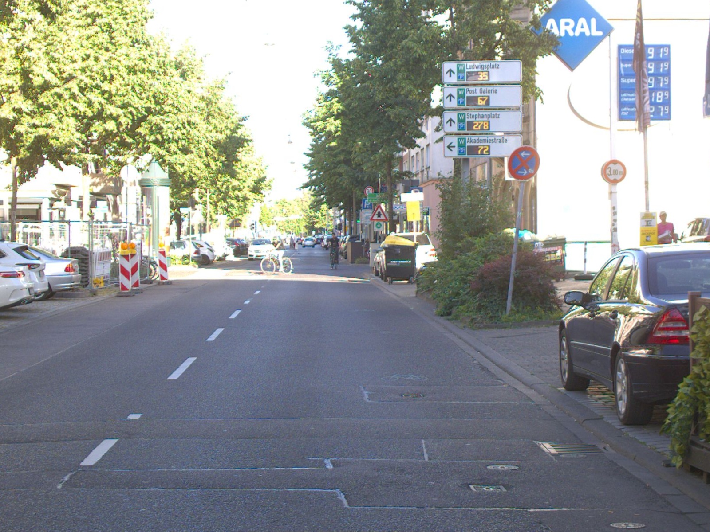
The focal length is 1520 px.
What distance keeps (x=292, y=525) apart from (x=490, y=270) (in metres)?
20.5

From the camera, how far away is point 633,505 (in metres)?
8.88

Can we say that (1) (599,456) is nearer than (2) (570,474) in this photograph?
No

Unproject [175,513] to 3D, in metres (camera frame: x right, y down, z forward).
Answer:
(-0.99, 1.35, 8.36)

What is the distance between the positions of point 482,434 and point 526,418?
108 centimetres

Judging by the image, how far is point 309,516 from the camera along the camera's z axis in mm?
8365

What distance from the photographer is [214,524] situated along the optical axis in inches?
319

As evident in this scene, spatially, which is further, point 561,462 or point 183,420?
point 183,420

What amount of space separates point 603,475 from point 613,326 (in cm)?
322

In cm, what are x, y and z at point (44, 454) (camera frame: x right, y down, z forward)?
(-221, 133, 1080)

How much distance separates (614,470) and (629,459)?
587 mm

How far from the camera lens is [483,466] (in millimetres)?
10229

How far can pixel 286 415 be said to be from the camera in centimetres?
1305

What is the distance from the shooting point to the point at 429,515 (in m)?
8.48

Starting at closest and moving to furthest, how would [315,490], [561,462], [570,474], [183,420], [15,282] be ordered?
1. [315,490]
2. [570,474]
3. [561,462]
4. [183,420]
5. [15,282]

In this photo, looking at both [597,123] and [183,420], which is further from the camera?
[597,123]

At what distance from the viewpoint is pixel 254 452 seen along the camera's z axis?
10.8 metres

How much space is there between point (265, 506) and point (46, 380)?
8271mm

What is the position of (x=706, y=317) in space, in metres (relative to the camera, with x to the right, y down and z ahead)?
(2.22, 0.32, 9.64)

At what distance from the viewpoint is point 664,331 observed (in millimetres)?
11333

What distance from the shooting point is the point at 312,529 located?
8009mm

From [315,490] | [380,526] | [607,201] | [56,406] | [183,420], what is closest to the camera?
[380,526]

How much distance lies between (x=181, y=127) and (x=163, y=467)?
4264cm
